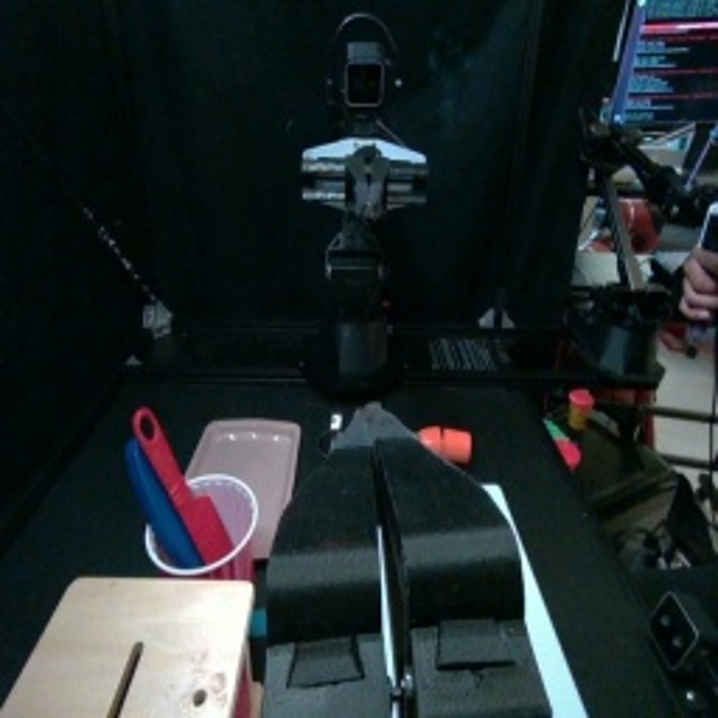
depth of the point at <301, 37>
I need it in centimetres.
about 79.6 centimetres
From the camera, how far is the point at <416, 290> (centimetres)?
about 95.5 centimetres
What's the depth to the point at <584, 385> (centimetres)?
about 81.2 centimetres
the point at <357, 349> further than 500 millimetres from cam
yep
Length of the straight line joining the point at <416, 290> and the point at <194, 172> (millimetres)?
about 489 millimetres
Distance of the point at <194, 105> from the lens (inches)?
about 32.9 inches
